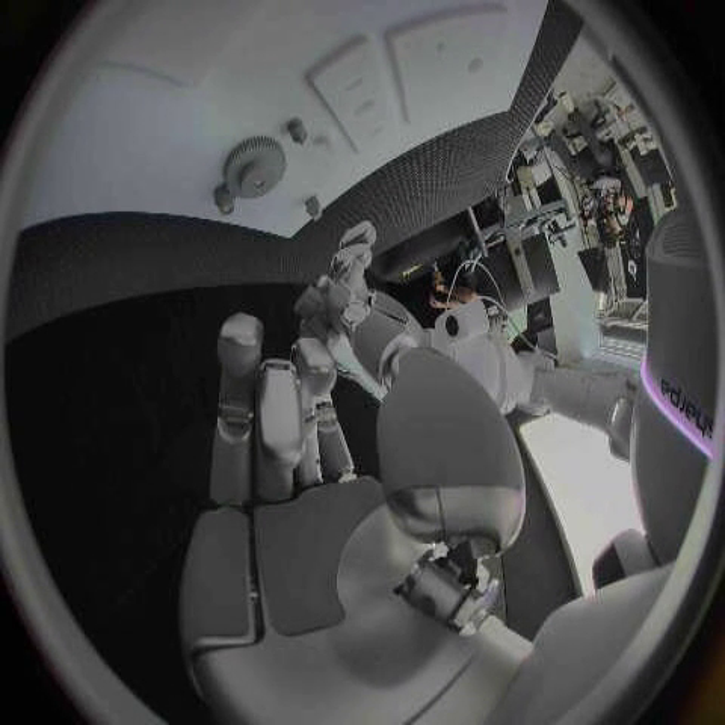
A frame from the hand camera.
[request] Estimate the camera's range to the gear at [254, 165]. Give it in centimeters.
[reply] Looks like 13.8 cm.
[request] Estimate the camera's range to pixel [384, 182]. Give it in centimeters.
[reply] Looks like 29.0 cm.
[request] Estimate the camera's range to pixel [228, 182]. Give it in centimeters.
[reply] Looks like 13.9 cm.
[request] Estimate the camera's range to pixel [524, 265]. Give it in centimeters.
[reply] Looks like 92.3 cm.
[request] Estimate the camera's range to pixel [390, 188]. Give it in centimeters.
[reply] Looks like 31.5 cm.
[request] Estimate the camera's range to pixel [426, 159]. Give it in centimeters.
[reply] Looks like 25.7 cm.
